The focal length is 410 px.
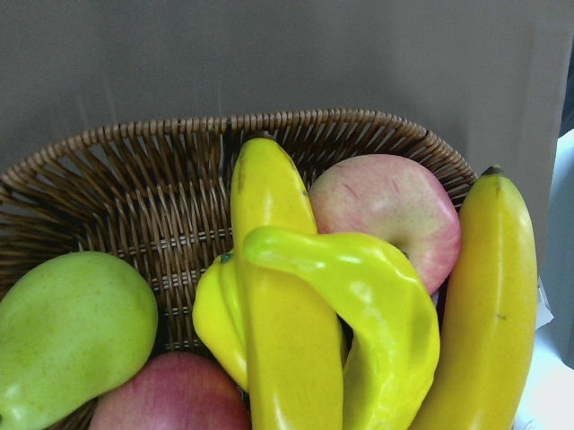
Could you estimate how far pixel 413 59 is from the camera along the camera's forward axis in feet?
0.84

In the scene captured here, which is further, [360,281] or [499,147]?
[499,147]

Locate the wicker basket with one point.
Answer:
(179, 130)

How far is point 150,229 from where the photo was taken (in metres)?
0.24

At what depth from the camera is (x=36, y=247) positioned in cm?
21.2

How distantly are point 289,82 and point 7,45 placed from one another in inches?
5.73

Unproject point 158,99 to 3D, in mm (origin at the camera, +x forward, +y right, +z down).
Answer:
(228, -71, -63)

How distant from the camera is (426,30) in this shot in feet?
0.83

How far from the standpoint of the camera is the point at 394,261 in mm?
157

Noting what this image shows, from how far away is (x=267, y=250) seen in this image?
0.482 ft

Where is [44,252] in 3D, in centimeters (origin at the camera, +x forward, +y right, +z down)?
(21.7, -12.8, 2.0)

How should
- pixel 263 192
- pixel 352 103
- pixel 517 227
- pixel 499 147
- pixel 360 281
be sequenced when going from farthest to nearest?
pixel 499 147, pixel 352 103, pixel 517 227, pixel 263 192, pixel 360 281

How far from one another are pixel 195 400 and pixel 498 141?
251 millimetres

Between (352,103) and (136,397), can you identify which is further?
(352,103)

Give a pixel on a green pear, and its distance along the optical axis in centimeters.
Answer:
(72, 331), 17.2 centimeters

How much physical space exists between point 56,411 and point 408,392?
0.14 m

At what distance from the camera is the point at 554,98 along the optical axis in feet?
0.94

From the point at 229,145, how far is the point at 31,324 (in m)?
0.12

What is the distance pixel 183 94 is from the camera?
23.0cm
